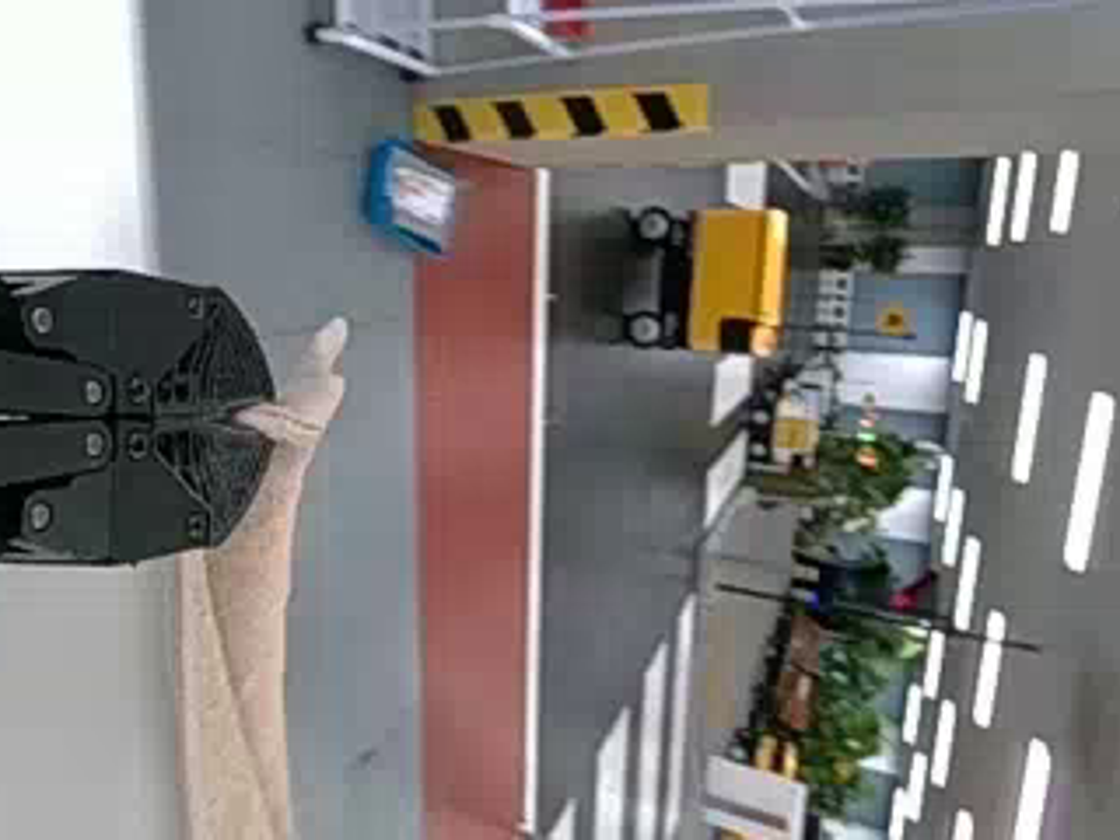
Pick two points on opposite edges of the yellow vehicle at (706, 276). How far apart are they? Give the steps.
Physical span ≈ 67.9 cm
Edges: (702, 348), (711, 211)
Span in the image = √((711 - 702)² + (348 - 211)²) = 137 px
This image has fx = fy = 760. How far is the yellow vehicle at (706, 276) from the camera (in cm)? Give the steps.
Depth = focal length × physical span / span in the image = 760 × 67.9 / 137 = 376.7 cm
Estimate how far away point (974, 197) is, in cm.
1228.6
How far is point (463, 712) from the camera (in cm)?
274.8
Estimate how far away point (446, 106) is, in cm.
201.0
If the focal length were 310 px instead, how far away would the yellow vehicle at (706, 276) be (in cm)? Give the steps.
Depth = focal length × physical span / span in the image = 310 × 67.9 / 137 = 153.6 cm
